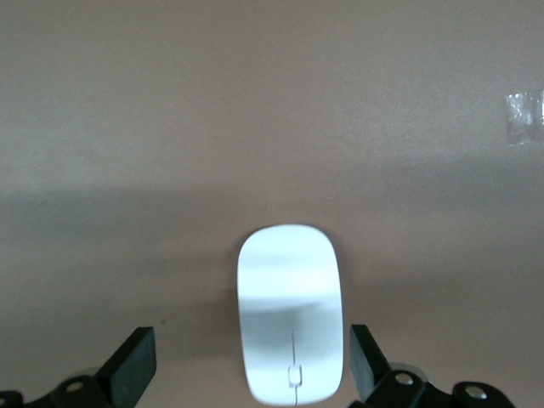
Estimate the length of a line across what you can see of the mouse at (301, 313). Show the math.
Real size ≈ 5.6 cm
Opposite edges: (240, 319), (341, 310)
Size in pixels = √((341 − 240)² + (319 − 310)²) = 101 px
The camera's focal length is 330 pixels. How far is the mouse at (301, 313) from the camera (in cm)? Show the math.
Distance = focal length × real size ÷ size in pixels = 330 × 5.6 ÷ 101 = 18.3 cm
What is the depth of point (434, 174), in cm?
19.0
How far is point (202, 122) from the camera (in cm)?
18.3
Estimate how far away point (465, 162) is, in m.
0.19
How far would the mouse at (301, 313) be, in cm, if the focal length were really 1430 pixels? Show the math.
Distance = focal length × real size ÷ size in pixels = 1430 × 5.6 ÷ 101 = 79.3 cm
